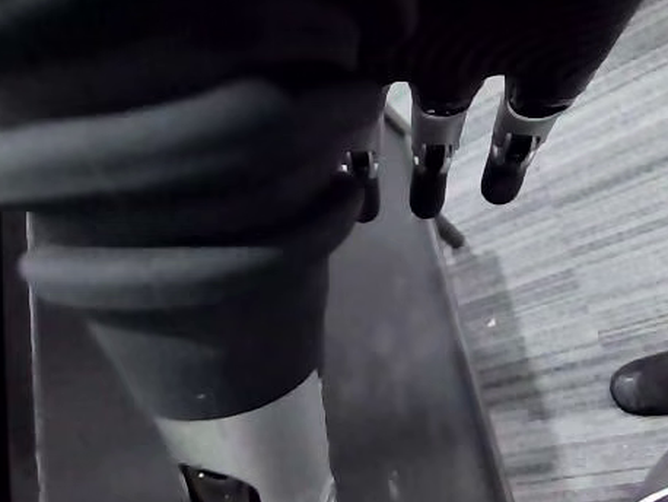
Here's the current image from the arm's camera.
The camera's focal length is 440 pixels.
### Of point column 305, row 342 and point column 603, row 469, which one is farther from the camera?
point column 603, row 469

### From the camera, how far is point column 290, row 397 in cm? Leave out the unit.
6.6

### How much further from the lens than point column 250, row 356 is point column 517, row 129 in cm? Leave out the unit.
7.3

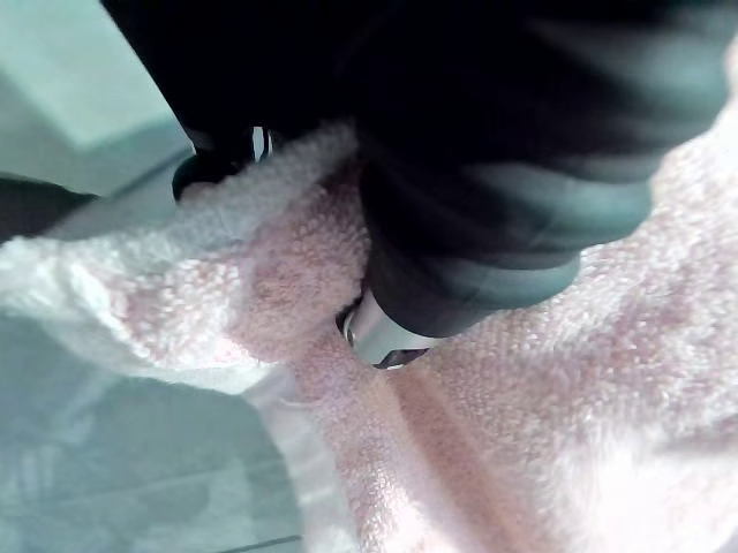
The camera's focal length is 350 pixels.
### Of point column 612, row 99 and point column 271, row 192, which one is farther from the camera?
point column 271, row 192

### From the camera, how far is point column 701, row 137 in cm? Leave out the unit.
9.3

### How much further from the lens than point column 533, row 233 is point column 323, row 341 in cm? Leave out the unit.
4.9

